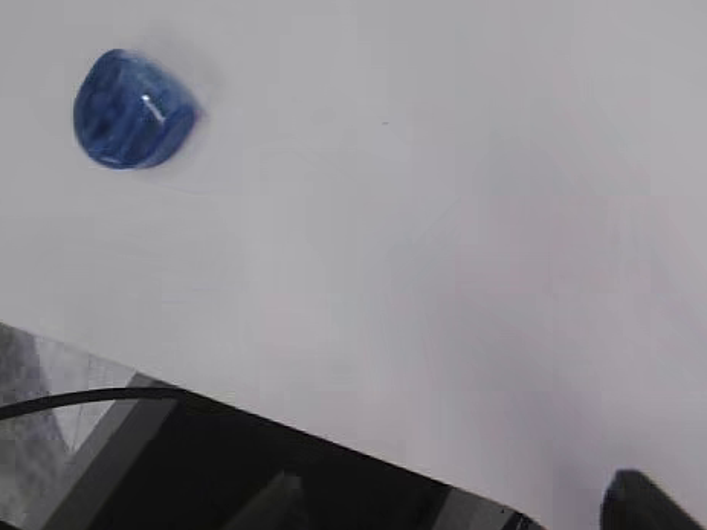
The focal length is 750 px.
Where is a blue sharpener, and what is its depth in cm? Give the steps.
Pixel: (136, 112)
Opposite edges: (98, 164), (162, 69)
Apparent size = √((162 - 98)² + (164 - 69)²) = 115 px
True size ≈ 4.3 cm
Distance = focal length × true size / apparent size = 750 × 4.3 / 115 = 28.0 cm
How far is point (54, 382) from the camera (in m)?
1.193
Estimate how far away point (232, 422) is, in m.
0.667
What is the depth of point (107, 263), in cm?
31.5
